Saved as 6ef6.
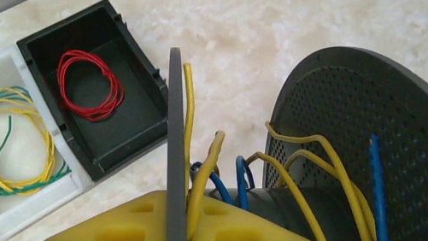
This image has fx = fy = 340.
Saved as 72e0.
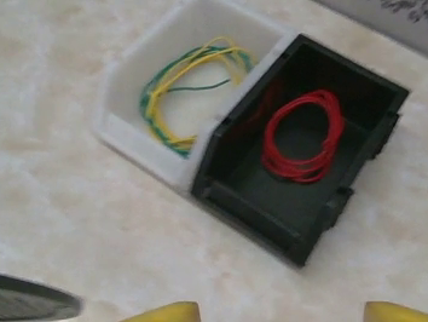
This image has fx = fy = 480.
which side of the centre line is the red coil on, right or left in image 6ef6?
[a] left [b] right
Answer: [a] left
